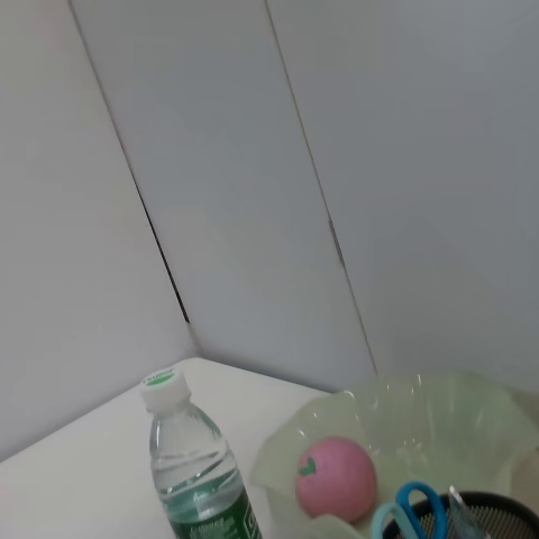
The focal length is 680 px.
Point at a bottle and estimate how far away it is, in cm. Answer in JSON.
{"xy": [189, 472], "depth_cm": 46.8}
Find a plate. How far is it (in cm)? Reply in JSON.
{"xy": [442, 420], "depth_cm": 58.2}
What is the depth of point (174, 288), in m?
1.003
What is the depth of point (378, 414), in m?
0.621
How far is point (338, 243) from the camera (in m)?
0.650
